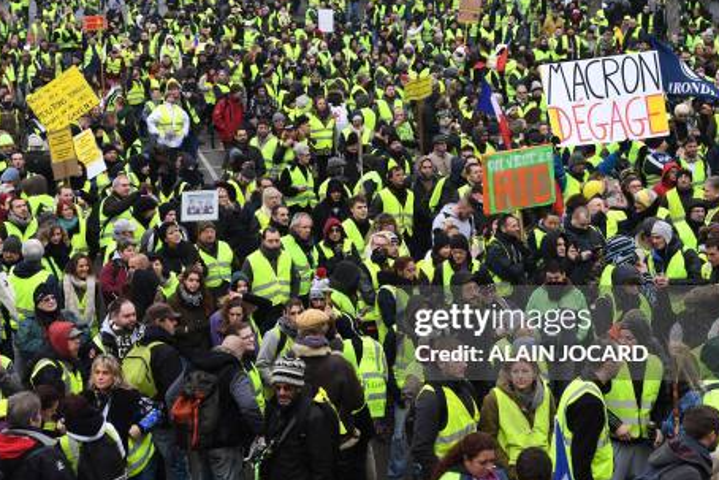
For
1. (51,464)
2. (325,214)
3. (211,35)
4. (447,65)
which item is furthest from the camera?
(211,35)

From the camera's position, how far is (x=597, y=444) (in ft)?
26.4

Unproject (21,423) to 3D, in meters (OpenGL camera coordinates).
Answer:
(-1.52, -0.82, -7.14)

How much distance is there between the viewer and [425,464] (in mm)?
8127

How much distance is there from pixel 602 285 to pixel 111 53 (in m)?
19.1

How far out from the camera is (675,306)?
10363 millimetres

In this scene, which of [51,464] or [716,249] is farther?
[716,249]

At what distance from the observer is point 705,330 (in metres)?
9.43

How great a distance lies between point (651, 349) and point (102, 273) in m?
4.47

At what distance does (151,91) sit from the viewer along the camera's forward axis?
75.6 feet

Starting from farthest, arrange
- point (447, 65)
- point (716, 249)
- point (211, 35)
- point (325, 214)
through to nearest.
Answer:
point (211, 35)
point (447, 65)
point (325, 214)
point (716, 249)

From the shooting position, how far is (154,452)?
938 centimetres

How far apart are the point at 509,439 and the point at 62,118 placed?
8.41 m

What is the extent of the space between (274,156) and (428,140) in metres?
2.99

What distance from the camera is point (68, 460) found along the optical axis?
751 cm

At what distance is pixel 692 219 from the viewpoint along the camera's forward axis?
12.7 m

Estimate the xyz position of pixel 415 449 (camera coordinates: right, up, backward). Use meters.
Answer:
(0.28, -1.06, -8.12)

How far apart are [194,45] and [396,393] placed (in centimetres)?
2105

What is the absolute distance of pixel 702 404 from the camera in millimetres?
7436

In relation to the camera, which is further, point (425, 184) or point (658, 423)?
point (425, 184)

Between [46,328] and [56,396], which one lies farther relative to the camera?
[46,328]

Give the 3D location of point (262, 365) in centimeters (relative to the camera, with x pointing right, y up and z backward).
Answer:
(-57, -74, -942)

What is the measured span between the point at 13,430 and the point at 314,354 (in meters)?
2.01
